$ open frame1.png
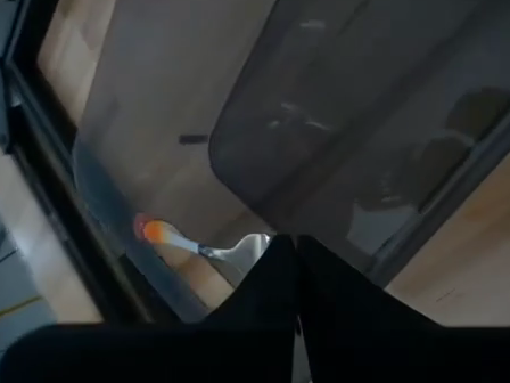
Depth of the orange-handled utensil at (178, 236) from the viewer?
~0.252 metres
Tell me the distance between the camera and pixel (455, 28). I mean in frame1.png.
~0.149 metres
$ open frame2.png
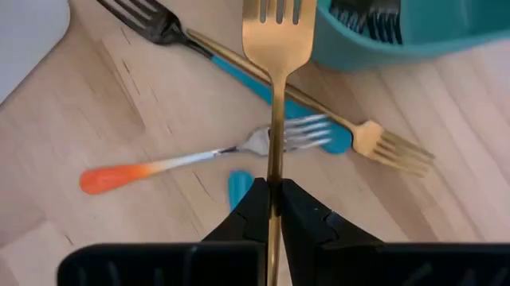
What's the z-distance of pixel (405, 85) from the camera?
~0.184 metres
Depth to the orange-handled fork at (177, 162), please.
~0.178 metres
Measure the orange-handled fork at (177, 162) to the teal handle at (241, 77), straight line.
~0.073 metres
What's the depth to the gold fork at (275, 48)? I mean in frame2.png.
~0.090 metres
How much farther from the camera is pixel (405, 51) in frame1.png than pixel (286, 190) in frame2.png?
0.067 metres
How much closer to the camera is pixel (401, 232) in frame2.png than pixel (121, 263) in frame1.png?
0.113 metres
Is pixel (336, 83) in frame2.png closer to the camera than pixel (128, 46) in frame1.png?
yes
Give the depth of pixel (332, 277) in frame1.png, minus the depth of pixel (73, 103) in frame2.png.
-0.102 metres
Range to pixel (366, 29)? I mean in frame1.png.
~0.168 metres
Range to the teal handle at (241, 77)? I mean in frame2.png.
~0.177 metres
